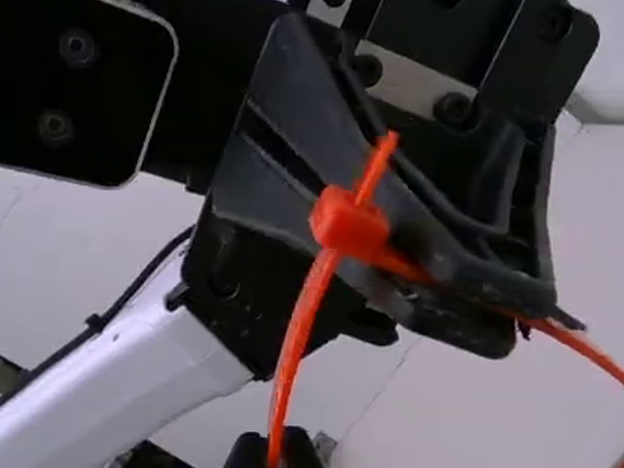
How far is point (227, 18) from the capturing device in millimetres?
146

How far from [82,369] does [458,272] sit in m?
0.24

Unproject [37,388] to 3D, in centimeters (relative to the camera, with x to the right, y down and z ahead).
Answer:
(-13.8, 7.8, 28.5)

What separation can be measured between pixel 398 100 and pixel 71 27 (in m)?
0.07

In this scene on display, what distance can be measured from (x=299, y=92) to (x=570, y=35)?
0.07 metres

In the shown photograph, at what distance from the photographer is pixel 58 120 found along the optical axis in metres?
0.13

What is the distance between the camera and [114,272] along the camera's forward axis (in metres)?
0.81

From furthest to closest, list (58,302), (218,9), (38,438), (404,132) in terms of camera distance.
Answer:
(58,302) > (38,438) > (218,9) > (404,132)

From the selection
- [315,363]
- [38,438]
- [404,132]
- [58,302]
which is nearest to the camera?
[404,132]

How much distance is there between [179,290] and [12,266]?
647 mm

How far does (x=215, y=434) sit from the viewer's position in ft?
2.93

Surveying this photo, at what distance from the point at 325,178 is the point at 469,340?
0.120 feet

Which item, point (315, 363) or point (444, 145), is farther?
point (315, 363)

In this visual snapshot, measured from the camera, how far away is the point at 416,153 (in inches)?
4.95

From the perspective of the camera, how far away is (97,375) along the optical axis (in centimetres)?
26.1

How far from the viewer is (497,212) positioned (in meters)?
0.10

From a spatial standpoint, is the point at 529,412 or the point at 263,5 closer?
the point at 263,5

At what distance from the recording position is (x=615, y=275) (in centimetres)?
68.3

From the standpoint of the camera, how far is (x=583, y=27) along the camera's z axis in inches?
5.27

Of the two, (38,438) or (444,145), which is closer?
(444,145)

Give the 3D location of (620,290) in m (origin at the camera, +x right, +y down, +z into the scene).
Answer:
(0.334, 0.062, 0.665)

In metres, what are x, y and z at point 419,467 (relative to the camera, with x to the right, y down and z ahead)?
(0.135, 0.294, 0.751)
